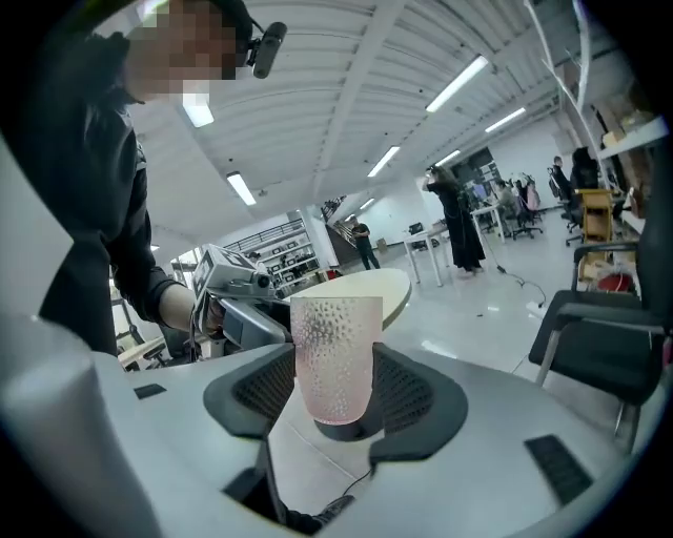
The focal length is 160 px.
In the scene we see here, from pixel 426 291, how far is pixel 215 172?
11.559ft

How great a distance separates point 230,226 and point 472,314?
5.64 metres

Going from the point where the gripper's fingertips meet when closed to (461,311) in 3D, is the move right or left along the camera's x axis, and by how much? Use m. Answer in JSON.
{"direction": "right", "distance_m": 1.252}

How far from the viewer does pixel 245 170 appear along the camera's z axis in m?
2.42

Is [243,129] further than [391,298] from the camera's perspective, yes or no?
Yes

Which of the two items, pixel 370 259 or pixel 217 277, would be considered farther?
pixel 370 259

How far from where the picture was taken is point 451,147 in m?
3.44

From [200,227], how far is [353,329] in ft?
16.33

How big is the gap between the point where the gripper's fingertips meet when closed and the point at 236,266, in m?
0.15

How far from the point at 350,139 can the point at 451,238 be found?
8.476 feet

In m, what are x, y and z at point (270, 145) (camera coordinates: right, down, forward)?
(-1.024, -1.927, 2.112)

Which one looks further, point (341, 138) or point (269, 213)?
point (269, 213)

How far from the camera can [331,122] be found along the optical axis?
2.02 metres

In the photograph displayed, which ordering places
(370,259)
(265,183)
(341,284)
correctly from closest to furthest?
(341,284) → (265,183) → (370,259)

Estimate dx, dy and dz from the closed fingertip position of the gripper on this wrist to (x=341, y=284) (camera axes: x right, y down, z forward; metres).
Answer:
(0.052, 0.073, 0.903)

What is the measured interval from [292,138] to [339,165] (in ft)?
5.30

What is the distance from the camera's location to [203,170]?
1.85 m

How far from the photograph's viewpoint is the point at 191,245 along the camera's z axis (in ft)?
12.06

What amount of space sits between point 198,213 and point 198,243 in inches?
58.12

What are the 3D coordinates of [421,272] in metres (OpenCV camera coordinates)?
(1.707, 0.160, 2.889)

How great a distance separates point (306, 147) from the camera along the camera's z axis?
250.4cm

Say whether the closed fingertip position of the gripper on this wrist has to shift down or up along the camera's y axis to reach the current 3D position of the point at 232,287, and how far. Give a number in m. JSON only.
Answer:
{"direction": "up", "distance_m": 0.025}

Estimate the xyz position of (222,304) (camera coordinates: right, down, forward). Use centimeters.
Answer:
(-11.7, 4.1, 14.3)

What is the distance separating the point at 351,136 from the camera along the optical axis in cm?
254.9

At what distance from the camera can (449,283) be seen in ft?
6.41

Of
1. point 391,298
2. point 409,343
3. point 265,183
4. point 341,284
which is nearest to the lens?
point 391,298

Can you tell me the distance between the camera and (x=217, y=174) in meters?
1.90
